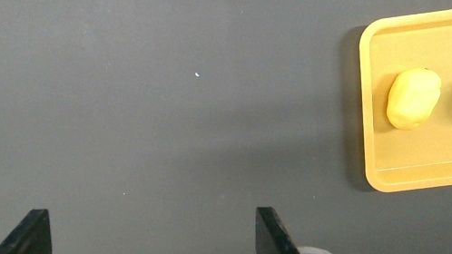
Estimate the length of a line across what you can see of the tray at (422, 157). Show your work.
True size ≈ 25.9 cm
Edge pixels: (411, 15), (411, 189)
Size in the image = 189 - 15 = 174 px
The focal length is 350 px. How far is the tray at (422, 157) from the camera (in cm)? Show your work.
Depth = focal length · true size / size in the image = 350 · 25.9 / 174 = 52.1 cm
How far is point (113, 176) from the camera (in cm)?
56.8
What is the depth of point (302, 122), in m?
0.548
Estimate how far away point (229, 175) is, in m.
0.564
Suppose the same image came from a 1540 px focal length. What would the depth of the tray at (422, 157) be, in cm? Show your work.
Depth = focal length · true size / size in the image = 1540 · 25.9 / 174 = 229.2 cm
